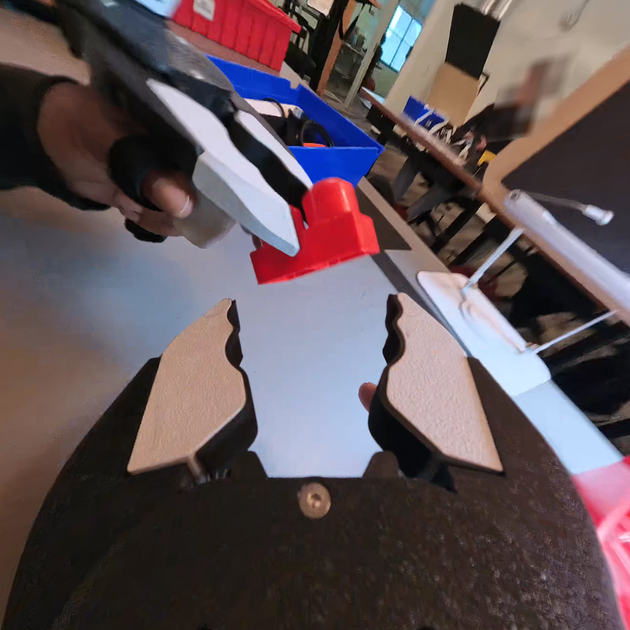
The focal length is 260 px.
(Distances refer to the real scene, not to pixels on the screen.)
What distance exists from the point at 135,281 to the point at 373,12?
20.998 feet

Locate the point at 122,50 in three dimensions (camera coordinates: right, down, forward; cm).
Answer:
(-8.3, -11.4, 11.4)

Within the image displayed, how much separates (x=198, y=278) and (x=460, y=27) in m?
2.120

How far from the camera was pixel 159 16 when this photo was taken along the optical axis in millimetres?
148

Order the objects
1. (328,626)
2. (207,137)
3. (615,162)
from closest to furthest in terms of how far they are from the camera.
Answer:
1. (328,626)
2. (207,137)
3. (615,162)

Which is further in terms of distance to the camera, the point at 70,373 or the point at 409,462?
the point at 70,373

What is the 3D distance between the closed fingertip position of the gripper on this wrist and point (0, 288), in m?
0.213

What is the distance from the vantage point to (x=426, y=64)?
402.6cm

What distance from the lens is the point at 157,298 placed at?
0.222 m

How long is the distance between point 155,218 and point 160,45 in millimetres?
86

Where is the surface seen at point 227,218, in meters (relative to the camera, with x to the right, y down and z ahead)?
(-0.043, -0.048, 0.131)

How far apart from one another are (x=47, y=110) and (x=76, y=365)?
14.4cm

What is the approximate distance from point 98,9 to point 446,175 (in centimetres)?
182.9

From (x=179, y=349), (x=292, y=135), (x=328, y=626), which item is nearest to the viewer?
(x=328, y=626)

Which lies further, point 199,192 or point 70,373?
point 70,373

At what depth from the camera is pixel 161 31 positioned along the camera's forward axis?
140mm

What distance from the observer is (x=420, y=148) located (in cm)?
173.7

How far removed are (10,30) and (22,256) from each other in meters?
0.453

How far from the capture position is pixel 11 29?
0.374 m

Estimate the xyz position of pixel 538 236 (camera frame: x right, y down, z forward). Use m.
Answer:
(0.275, -0.096, 0.325)

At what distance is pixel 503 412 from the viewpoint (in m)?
0.070

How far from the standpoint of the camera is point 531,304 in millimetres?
1783

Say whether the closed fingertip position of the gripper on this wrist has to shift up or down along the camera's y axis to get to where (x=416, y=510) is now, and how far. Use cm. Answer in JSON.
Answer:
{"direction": "down", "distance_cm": 4.4}

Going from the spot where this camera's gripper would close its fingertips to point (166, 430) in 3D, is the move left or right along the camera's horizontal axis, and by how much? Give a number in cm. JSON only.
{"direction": "left", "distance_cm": 3.7}

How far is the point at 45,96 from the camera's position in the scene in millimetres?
139

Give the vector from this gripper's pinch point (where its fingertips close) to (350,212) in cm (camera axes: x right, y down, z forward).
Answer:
(1.7, -3.8, -2.4)

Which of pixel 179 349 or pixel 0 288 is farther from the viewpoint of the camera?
pixel 0 288
